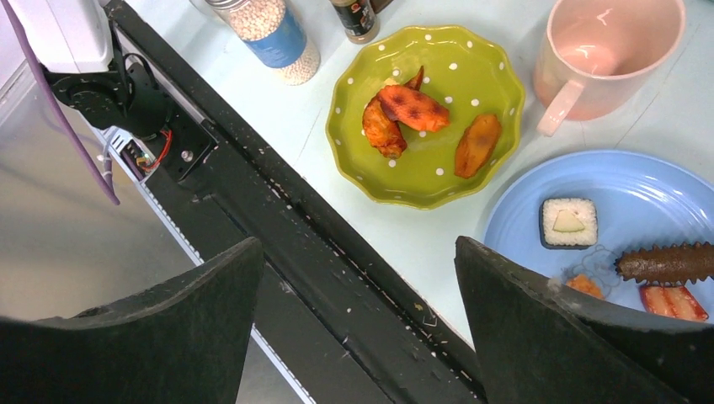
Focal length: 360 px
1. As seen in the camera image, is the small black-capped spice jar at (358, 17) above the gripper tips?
Yes.
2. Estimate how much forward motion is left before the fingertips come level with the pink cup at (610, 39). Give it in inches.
9.1 in in the pointing direction.
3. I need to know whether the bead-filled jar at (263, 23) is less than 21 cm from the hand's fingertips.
no
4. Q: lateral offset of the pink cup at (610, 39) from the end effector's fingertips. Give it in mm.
Maybe 222 mm to the right.
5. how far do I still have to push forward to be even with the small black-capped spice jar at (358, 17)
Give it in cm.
About 31.0 cm.
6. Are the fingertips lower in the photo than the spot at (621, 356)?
No.
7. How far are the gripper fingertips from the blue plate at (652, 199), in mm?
289 mm from the fingertips.
